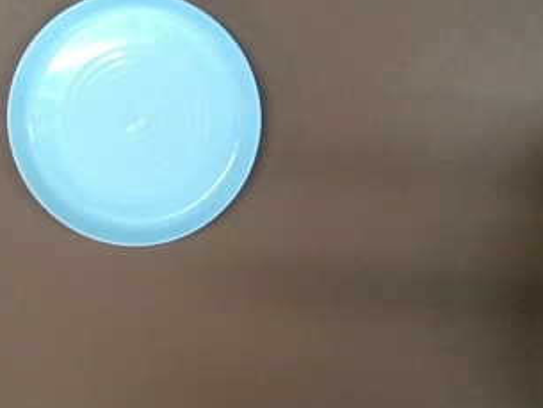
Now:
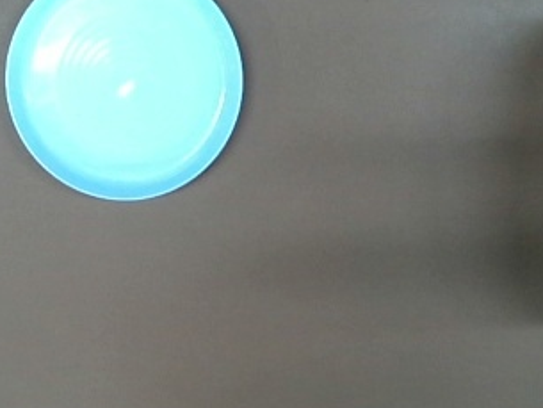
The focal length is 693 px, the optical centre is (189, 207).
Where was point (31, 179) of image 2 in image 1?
[23, 208]
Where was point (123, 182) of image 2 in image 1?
[120, 224]
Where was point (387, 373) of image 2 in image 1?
out of view
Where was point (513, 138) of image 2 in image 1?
[536, 225]
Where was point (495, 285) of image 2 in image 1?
[498, 376]
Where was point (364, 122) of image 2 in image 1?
[381, 190]
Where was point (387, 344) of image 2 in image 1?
out of view
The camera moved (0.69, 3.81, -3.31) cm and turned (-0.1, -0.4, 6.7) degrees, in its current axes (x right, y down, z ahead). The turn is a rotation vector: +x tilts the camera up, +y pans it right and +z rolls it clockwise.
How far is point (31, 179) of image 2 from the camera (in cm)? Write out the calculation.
Match in image 1: (23, 208)
Lens distortion: small
Without the rotation = (23, 208) rotated by (0.1, 0.4, -6.7) degrees = (29, 226)
Parallax in y = 226 - 179 = 47 px
Pixels from centre = 226 - 207 = 19 px
Depth = (focal length * move down - pixels from centre * move ahead) / parallax = (693 * 3.81 - 19 * (-3.31)) / 47 = (2640.33 - (-62.89)) / 47 = 2703.22 / 47 = 57.5 cm
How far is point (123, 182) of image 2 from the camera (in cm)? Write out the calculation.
Match in image 1: (120, 224)
Lens distortion: small
Without the rotation = (120, 224) rotated by (0.1, 0.4, -6.7) degrees = (127, 230)
Parallax in y = 230 - 182 = 48 px
Pixels from centre = 230 - 207 = 23 px
Depth = (focal length * move down - pixels from centre * move ahead) / parallax = (693 * 3.81 - 23 * (-3.31)) / 48 = (2640.33 - (-76.13)) / 48 = 2716.46 / 48 = 56.6 cm
